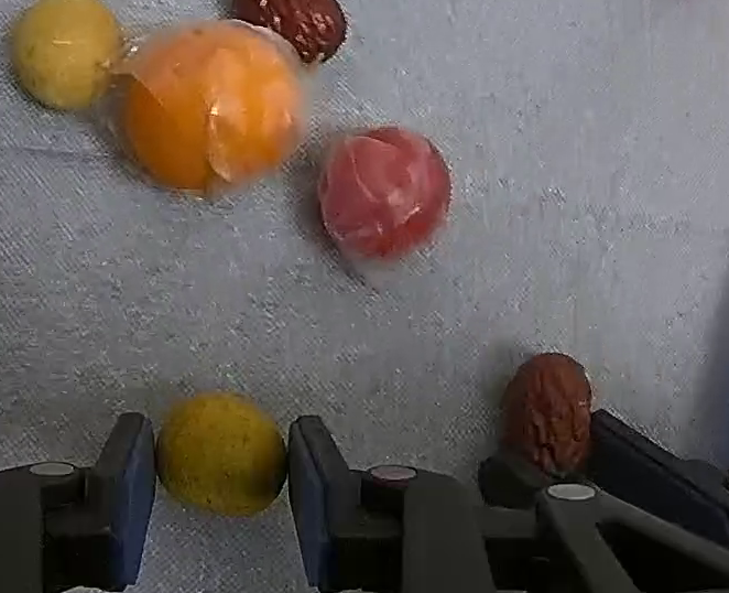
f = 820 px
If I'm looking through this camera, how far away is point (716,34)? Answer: Somewhere near 26.1 cm.
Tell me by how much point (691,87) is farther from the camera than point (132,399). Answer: It's 7.2 cm farther away.
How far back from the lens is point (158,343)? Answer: I'd say 18.3 cm.
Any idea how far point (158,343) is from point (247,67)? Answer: Best guess: 6.5 cm.
